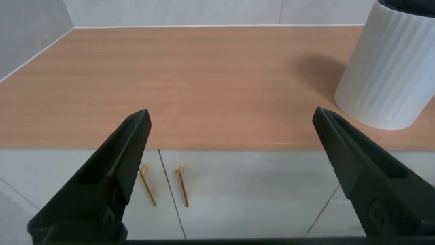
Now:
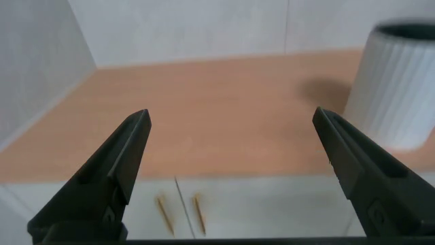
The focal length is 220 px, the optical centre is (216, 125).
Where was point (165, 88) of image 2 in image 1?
[151, 55]
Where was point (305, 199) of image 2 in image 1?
[291, 175]
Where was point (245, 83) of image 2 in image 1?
[237, 55]
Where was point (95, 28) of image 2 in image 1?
out of view
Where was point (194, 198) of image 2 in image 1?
[178, 171]
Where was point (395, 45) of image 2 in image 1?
[401, 19]
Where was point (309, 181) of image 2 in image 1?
[297, 157]
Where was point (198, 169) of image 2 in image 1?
[184, 141]
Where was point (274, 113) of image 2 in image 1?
[265, 87]
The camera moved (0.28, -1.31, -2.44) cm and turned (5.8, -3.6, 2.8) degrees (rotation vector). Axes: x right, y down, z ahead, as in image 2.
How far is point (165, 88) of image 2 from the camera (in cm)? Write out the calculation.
Match in image 1: (151, 55)
Lens distortion: small
Without the rotation = (151, 55) rotated by (-5.8, 3.6, -2.8) degrees = (165, 83)
Shift in y = 83 − 88 = -5 px, too small to triangulate
Depth ≈ 70.9 cm
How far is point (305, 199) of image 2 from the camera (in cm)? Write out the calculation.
Match in image 1: (291, 175)
Lens distortion: small
Without the rotation = (291, 175) rotated by (-5.8, 3.6, -2.8) degrees = (312, 196)
Shift in x = 312 − 305 = 7 px, too small to triangulate
Depth ≈ 46.8 cm
